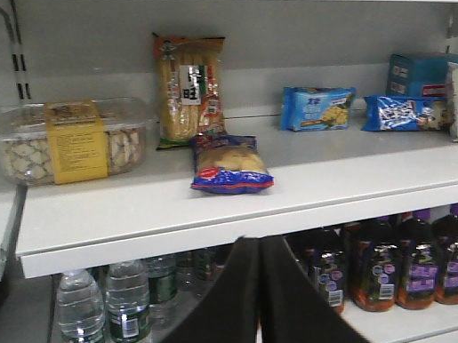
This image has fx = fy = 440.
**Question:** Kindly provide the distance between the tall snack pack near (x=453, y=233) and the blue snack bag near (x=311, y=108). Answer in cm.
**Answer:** About 35.8cm apart.

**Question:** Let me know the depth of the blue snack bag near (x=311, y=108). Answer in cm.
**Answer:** 87.0cm.

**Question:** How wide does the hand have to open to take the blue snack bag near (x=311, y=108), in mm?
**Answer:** Just about 85mm.

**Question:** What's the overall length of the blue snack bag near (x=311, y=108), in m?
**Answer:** close to 0.141m

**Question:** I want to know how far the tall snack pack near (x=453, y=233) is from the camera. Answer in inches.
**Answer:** 32.8in, roughly.

